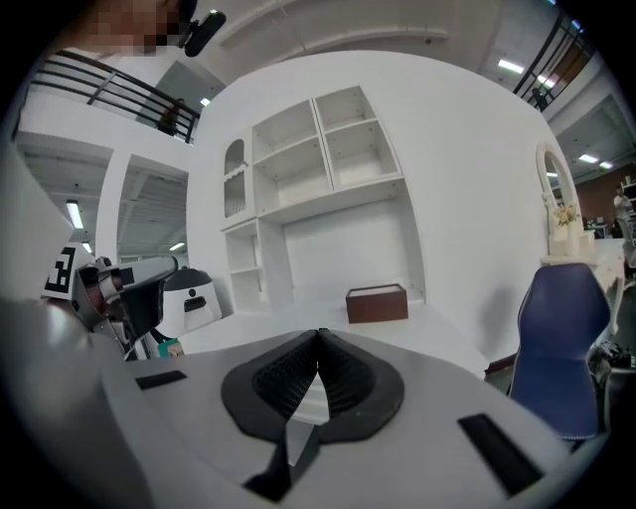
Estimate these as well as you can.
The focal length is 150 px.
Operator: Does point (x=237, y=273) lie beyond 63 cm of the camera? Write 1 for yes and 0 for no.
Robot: 1
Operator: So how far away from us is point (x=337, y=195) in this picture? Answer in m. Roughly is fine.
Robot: 0.61 m from the camera.
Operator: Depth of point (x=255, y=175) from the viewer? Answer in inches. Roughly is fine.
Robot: Looks like 29 in.
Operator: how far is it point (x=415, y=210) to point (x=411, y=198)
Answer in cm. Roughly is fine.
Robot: About 5 cm, straight-line.
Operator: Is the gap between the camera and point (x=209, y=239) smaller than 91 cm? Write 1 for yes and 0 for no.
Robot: 0
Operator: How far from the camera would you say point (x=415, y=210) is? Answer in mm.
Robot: I'd say 486 mm.
